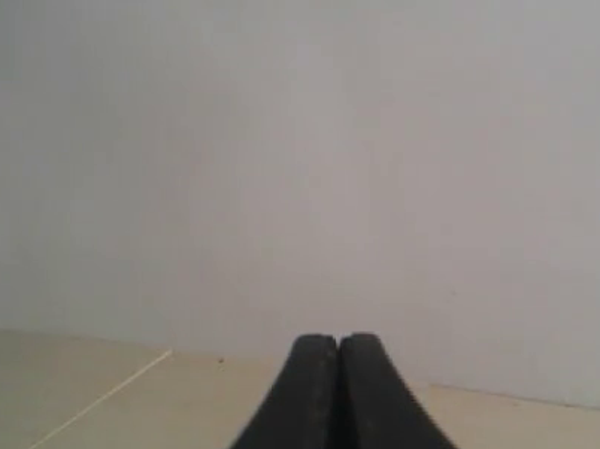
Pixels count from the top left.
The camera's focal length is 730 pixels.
**Question:** the camera and point (x=491, y=352) less than 100 centimetres apart?
**Answer:** Yes

**Question:** If you measured straight from point (x=366, y=404) to point (x=294, y=148) with a ruler, what would you get?
**Answer:** 78.8 centimetres

**Question:** For this image, determine the depth of point (x=294, y=148).
**Answer:** 87.3 centimetres

**Question:** How far is point (x=60, y=146) from where the picture was taken?
**Answer:** 107.2 centimetres

**Question:** Which of the two, point (x=191, y=294) or point (x=366, y=404), is further from the camera?
**Answer:** Point (x=191, y=294)

**Question:** I need to know: is point (x=133, y=396) over 47 centimetres from the camera?
**Answer:** Yes

**Question:** the depth at point (x=75, y=281)?
**Answer:** 119.8 centimetres

